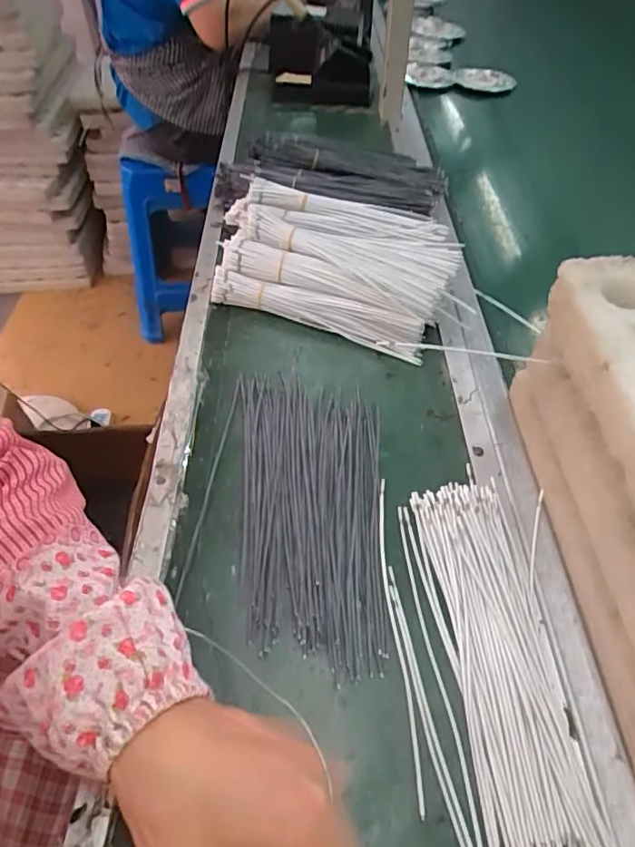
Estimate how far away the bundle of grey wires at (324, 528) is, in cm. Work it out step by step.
Edge pixels: (324, 390), (340, 681)
True size: about 20.4 cm
Size in pixels = sqrt((340 - 324)^2 + (681 - 390)^2) = 291 px
Focal length: about 560 px
Distance = focal length * true size / size in pixels = 560 * 20.4 / 291 = 39.3 cm
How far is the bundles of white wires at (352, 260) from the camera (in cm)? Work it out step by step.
Edge pixels: (223, 216), (448, 286)
True size: about 22.8 cm
Size in pixels = sqrt((448 - 223)^2 + (286 - 216)^2) = 236 px
Distance = focal length * true size / size in pixels = 560 * 22.8 / 236 = 54.1 cm
